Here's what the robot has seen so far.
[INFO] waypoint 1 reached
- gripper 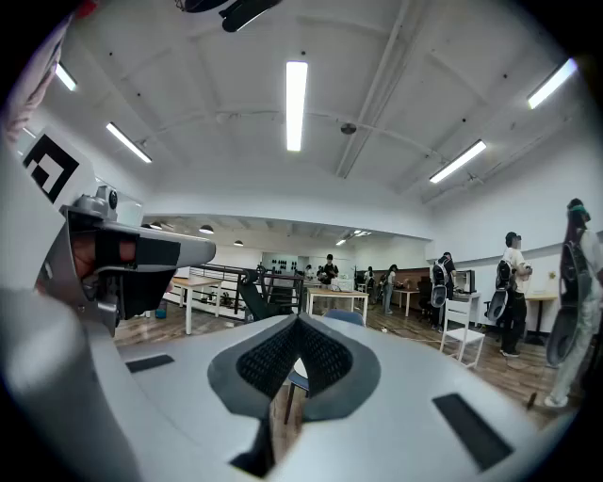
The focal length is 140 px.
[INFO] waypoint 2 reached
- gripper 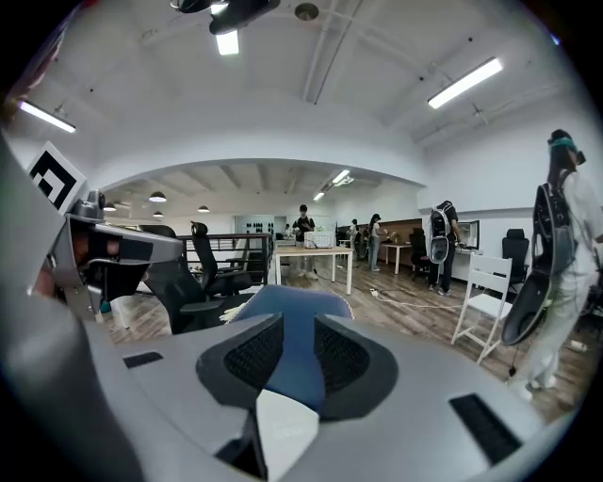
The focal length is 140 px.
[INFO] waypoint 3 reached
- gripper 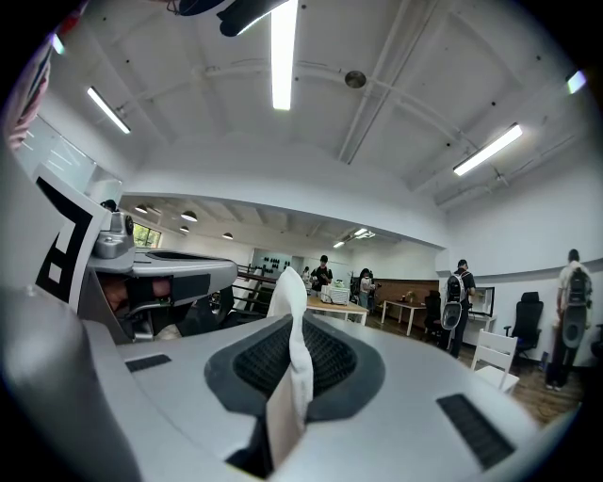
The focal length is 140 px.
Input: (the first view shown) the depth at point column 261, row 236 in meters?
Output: 5.81 m
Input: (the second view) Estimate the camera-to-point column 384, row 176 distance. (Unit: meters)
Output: 2.39 m
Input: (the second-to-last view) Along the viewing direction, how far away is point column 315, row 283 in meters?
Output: 2.78 m
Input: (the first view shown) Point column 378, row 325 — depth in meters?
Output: 2.72 m
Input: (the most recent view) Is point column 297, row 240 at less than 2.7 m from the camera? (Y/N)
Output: N
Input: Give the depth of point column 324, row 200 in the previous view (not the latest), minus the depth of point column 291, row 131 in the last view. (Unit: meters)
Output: 3.28 m
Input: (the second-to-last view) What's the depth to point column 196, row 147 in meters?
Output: 1.63 m
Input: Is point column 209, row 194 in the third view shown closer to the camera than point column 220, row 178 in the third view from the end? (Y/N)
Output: Y
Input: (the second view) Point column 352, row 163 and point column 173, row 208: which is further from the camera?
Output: Point column 173, row 208
